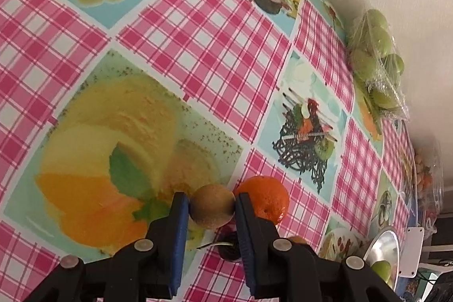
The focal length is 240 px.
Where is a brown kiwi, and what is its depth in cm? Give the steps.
Position in the image: (212, 207)
Endpoints: (212, 183), (212, 229)
Span in the image = 229 - 183 = 46 px
Actual span ≈ 2.6 cm
Depth = focal length × actual span / span in the image = 240 × 2.6 / 46 = 13.6 cm
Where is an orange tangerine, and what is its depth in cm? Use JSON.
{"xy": [266, 198], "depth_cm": 14.3}
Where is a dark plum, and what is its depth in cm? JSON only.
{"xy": [229, 247], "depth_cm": 14.1}
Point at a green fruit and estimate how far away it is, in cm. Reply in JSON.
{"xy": [383, 267], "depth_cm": 24.6}
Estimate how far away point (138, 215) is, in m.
0.130
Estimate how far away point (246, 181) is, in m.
0.151
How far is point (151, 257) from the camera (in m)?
0.073
